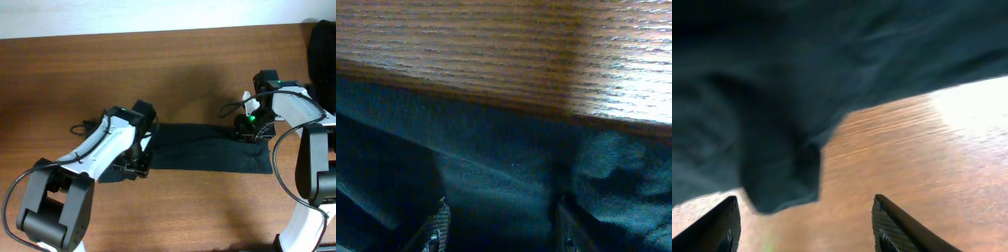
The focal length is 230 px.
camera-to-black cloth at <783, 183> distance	5.2 in
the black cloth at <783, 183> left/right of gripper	left
